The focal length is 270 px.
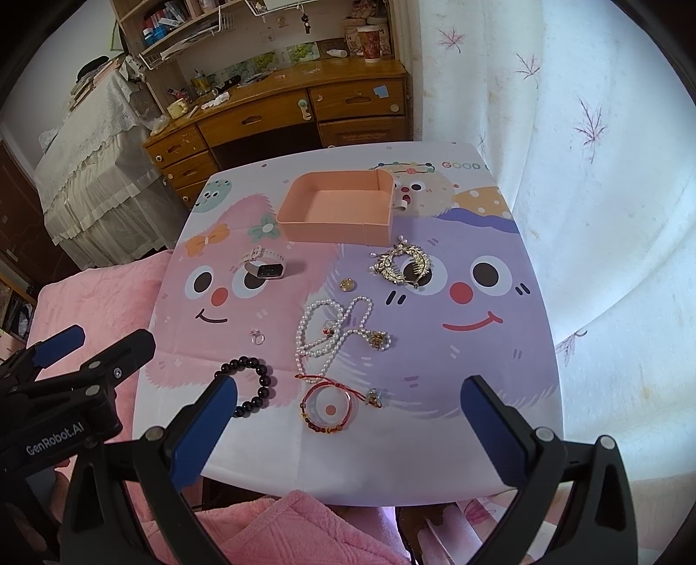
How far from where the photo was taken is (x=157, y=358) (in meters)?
0.365

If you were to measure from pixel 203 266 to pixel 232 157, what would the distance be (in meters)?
0.932

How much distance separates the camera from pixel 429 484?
0.239 meters

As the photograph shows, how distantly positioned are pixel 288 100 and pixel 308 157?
0.467m

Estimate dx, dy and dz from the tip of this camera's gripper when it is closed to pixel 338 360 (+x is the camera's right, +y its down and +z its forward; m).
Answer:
(-0.015, 0.039, 0.195)

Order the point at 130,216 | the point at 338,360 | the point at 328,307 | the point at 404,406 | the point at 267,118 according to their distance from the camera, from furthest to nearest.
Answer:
1. the point at 130,216
2. the point at 267,118
3. the point at 328,307
4. the point at 338,360
5. the point at 404,406

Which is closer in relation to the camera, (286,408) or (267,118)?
(286,408)

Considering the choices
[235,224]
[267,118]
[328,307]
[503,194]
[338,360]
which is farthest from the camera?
[267,118]

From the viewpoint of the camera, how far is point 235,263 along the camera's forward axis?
1.390ft

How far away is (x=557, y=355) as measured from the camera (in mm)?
269

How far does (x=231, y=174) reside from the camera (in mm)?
566

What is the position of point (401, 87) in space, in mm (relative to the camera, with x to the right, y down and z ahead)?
(182, -733, 691)

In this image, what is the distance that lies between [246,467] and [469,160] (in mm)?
668

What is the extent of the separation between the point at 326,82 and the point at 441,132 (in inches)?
18.71

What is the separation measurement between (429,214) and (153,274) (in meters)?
0.754

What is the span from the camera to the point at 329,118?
82.5cm

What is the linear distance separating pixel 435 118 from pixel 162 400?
31.86 inches

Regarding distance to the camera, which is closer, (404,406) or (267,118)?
(404,406)

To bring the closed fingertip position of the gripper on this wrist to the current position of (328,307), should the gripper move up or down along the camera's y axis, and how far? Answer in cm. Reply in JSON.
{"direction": "up", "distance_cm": 2.5}

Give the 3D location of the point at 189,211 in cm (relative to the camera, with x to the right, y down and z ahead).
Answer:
(-94.1, -52.1, 130.3)

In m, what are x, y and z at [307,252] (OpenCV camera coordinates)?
(-0.065, -0.074, 0.409)

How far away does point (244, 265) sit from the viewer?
41.6 centimetres

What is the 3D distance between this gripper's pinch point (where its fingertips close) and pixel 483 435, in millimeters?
70

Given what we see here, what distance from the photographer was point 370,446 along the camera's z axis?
271 millimetres

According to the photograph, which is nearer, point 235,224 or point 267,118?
point 235,224

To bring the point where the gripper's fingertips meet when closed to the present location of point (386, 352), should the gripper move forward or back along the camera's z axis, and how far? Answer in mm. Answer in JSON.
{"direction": "forward", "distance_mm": 191}

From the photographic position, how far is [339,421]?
290 millimetres
